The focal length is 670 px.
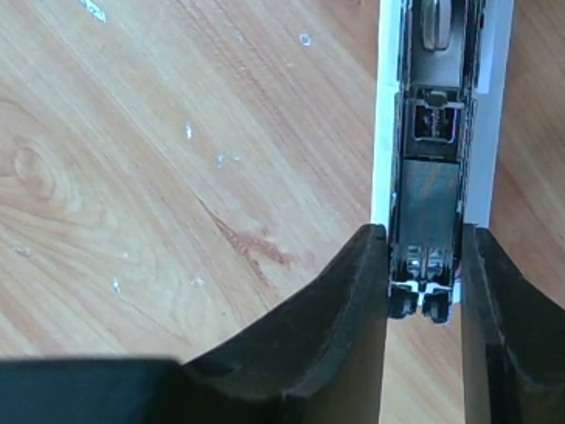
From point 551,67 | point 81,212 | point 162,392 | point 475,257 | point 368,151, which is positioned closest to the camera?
point 162,392

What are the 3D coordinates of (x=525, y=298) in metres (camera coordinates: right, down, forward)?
(0.036, 0.013, 0.094)

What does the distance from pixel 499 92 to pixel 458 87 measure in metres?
0.018

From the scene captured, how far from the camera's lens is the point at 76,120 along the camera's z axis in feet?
0.617

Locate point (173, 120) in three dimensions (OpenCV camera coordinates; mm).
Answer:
(-27, -24, 181)

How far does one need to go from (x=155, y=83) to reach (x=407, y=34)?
0.244 feet

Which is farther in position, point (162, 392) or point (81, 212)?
point (81, 212)

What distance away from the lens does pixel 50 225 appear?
0.204m

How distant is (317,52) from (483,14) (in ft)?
0.165

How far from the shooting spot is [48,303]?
21.6cm

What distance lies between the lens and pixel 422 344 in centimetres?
18.9

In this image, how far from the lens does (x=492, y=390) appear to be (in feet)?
0.218

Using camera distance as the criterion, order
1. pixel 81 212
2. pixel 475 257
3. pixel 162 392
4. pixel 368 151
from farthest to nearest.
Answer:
pixel 81 212, pixel 368 151, pixel 475 257, pixel 162 392

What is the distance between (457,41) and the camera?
0.415 feet

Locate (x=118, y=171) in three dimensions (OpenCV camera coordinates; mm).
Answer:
(-42, -11, 191)

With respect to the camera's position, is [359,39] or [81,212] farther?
[81,212]

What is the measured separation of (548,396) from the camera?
0.041m

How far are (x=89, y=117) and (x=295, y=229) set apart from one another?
61mm

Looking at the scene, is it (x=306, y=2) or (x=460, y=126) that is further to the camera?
(x=306, y=2)

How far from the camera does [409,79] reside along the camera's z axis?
13.3 centimetres

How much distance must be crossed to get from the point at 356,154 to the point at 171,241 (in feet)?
0.194

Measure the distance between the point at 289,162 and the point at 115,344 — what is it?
8.2 centimetres

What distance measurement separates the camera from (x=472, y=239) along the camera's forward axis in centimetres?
12.5
